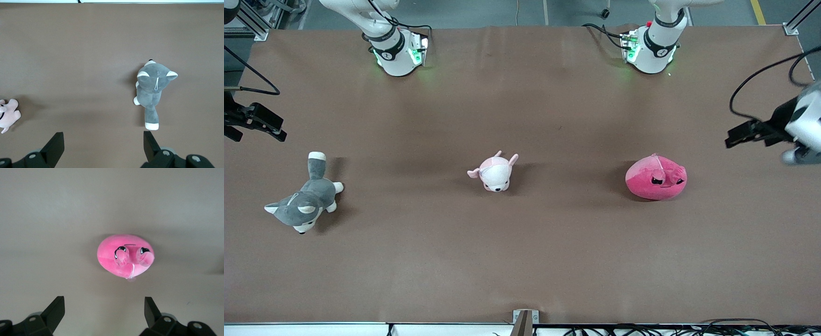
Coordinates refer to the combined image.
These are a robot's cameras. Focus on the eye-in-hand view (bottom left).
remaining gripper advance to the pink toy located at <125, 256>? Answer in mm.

Approximately 188 mm

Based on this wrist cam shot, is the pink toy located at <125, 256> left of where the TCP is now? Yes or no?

No

